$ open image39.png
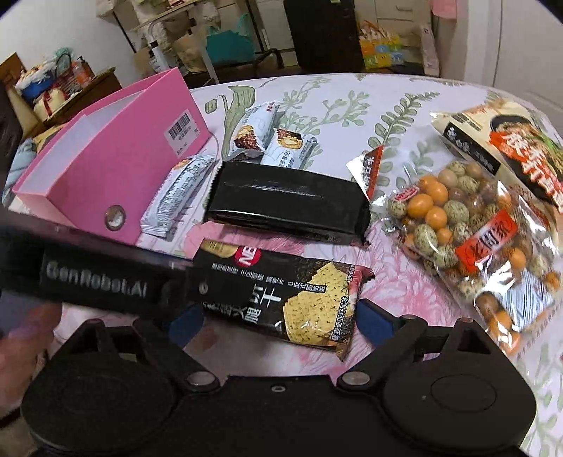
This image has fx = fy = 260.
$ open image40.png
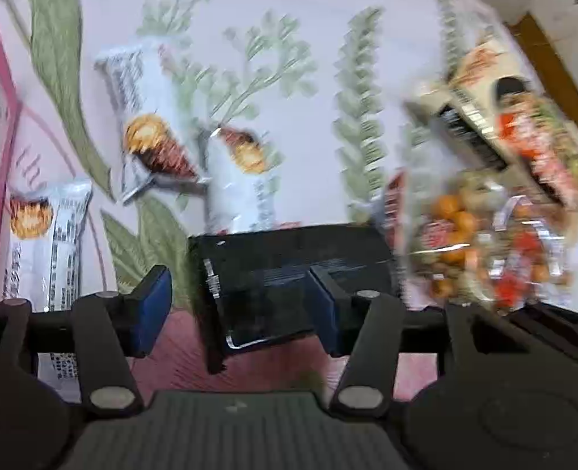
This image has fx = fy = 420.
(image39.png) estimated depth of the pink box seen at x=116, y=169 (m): 0.209
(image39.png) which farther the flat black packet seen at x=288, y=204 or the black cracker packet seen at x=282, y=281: flat black packet
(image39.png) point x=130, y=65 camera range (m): 1.396
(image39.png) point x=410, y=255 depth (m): 0.163
